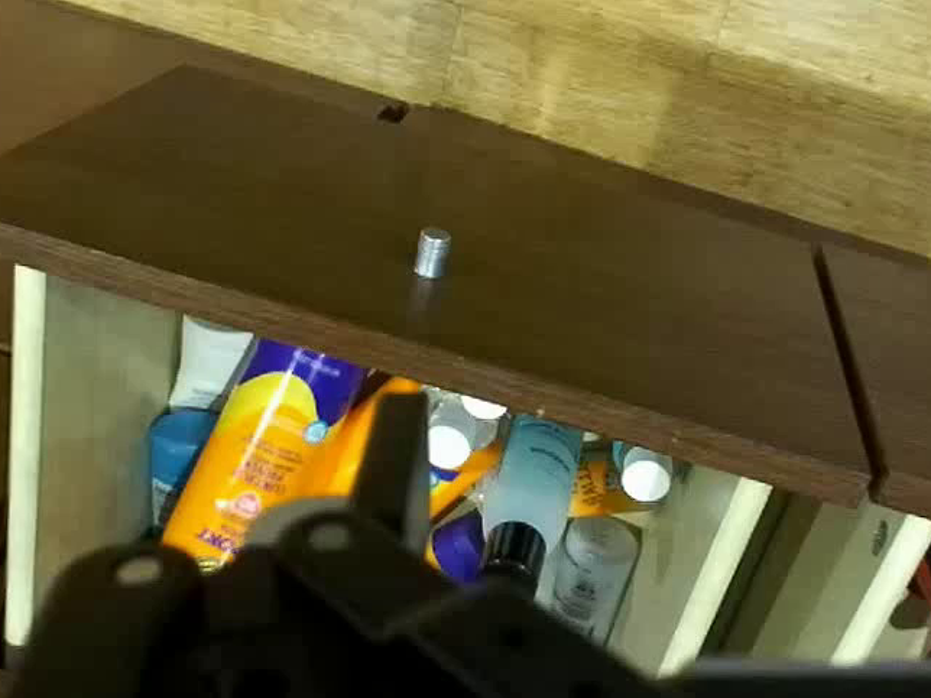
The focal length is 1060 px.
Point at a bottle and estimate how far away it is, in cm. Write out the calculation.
Position in the image: (526, 496)
Edges: (489, 490), (565, 515)
Span in pixels = √((565 − 489)² + (515 − 490)²) = 80 px
Physical span ≈ 3.7 cm
Distance from the camera = focal length × physical span / span in pixels = 1060 × 3.7 / 80 = 49.0 cm
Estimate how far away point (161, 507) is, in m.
0.585
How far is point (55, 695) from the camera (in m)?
0.092
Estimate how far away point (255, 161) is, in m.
0.472
